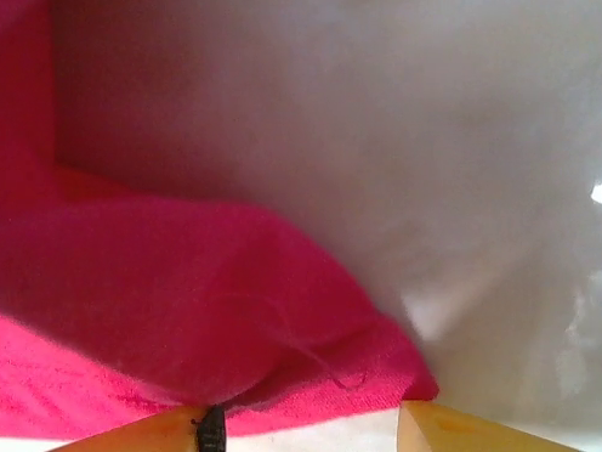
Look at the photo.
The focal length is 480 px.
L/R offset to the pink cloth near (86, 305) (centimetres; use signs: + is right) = -3.8
